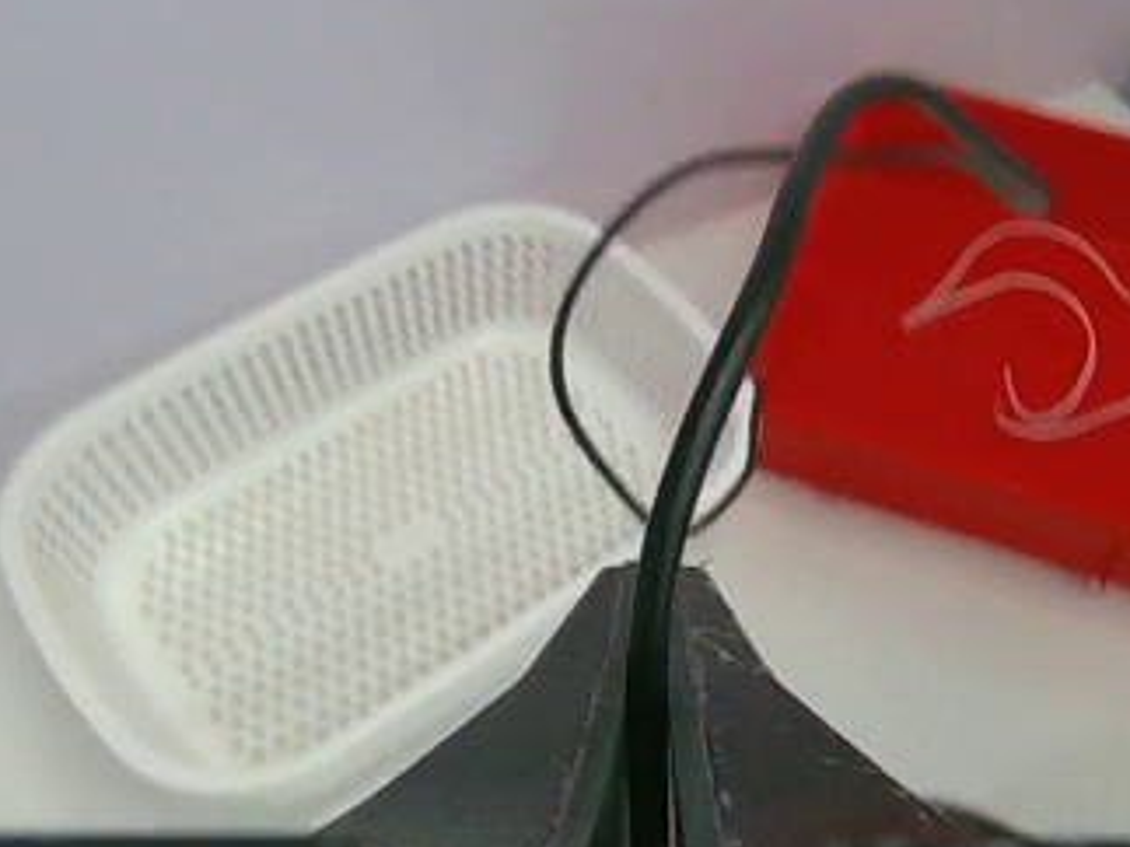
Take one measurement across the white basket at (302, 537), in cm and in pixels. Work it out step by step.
Physical span ≈ 30.0 cm
Edge pixels: (64, 686), (558, 423)
Span in pixels = √((558 - 64)² + (686 - 423)²) = 560 px
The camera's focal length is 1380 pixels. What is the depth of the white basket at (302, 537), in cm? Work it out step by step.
Depth = focal length × physical span / span in pixels = 1380 × 30.0 / 560 = 73.9 cm
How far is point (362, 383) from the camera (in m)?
0.793
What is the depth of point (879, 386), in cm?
81.1
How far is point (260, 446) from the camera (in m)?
0.767
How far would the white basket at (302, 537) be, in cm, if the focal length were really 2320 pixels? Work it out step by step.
Depth = focal length × physical span / span in pixels = 2320 × 30.0 / 560 = 124.3 cm
